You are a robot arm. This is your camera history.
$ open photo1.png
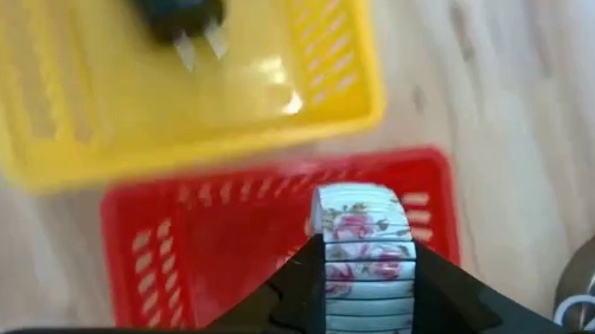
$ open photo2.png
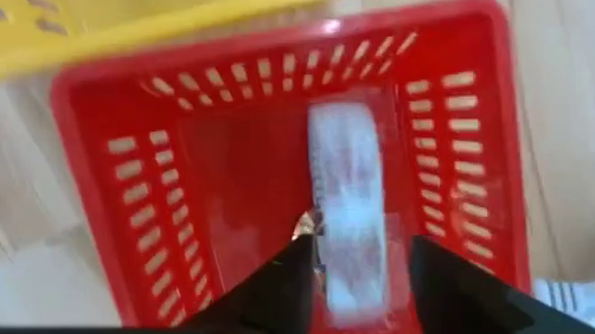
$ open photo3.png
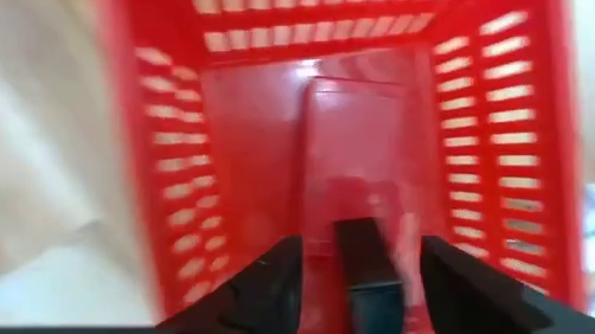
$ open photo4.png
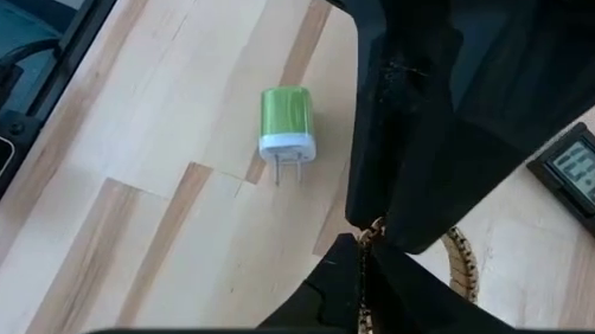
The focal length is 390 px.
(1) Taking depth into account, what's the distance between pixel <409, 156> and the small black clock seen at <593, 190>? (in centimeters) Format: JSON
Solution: {"answer_cm": 16.5}
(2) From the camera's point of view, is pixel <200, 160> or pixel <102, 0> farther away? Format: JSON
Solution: {"answer": "pixel <102, 0>"}
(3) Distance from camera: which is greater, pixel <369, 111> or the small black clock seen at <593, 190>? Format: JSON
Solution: {"answer": "small black clock seen at <593, 190>"}
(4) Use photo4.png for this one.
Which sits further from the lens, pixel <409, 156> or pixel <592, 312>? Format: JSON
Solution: {"answer": "pixel <592, 312>"}
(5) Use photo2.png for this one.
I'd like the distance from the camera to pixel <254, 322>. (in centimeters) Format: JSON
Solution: {"answer_cm": 6.0}
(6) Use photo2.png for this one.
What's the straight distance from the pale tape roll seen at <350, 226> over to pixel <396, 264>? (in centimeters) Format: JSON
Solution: {"answer_cm": 5.3}
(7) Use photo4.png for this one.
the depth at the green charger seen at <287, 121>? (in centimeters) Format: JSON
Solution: {"answer_cm": 20.3}
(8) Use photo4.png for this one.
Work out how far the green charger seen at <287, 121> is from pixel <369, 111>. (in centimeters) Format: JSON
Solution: {"answer_cm": 10.2}
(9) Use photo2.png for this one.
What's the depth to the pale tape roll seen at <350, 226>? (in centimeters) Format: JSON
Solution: {"answer_cm": 12.1}
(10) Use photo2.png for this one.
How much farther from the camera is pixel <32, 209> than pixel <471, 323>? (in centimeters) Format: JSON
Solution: {"answer_cm": 8.4}
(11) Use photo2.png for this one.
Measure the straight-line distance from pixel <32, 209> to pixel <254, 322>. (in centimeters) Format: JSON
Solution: {"answer_cm": 13.0}
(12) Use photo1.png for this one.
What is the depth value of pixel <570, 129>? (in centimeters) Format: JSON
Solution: {"answer_cm": 21.0}
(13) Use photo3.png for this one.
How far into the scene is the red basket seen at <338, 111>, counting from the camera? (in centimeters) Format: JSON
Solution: {"answer_cm": 13.1}
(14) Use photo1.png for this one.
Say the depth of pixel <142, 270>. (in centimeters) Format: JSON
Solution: {"answer_cm": 12.5}
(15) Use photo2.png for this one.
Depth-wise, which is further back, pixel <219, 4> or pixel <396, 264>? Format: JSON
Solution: {"answer": "pixel <396, 264>"}
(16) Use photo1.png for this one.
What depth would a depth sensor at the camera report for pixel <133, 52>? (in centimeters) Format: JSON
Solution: {"answer_cm": 16.7}
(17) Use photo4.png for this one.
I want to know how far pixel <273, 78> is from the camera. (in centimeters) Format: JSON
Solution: {"answer_cm": 24.6}
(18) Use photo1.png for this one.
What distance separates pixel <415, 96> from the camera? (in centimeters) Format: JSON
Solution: {"answer_cm": 19.3}
